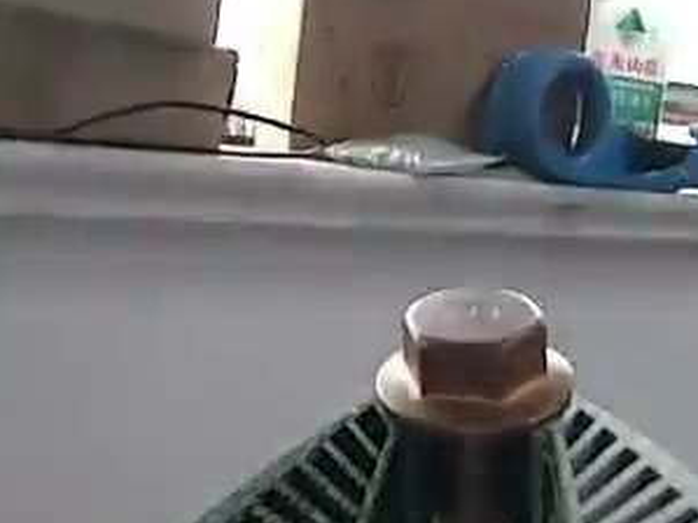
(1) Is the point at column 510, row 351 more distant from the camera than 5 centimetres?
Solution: Yes.
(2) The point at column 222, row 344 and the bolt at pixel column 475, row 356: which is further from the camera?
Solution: The point at column 222, row 344.
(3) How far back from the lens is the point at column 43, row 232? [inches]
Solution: 18.2 inches.
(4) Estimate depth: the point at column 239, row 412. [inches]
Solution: 20.6 inches.
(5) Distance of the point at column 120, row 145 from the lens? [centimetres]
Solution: 49.1 centimetres.
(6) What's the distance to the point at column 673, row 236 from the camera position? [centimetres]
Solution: 63.1 centimetres.
